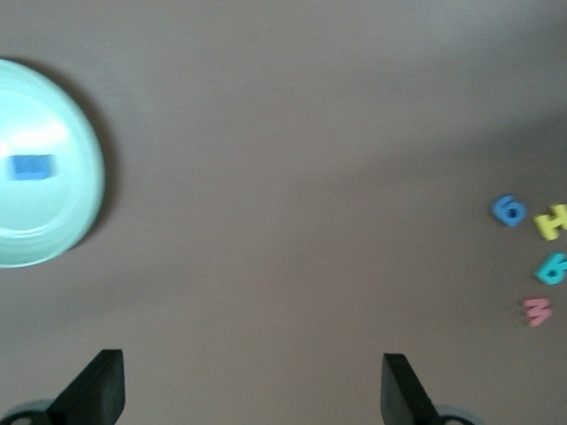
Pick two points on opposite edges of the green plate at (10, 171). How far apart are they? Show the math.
Physical size ~ 19.9 cm
Edge pixels: (10, 61), (10, 267)
Size in pixels = 267 - 61 = 206 px
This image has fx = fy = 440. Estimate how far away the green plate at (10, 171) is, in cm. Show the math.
Depth = focal length * physical size / size in pixels = 440 * 19.9 / 206 = 42.5 cm
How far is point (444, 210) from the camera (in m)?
0.46
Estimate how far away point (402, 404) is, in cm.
12.3
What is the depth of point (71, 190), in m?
0.44
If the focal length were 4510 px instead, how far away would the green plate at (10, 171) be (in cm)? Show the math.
Depth = focal length * physical size / size in pixels = 4510 * 19.9 / 206 = 435.7 cm
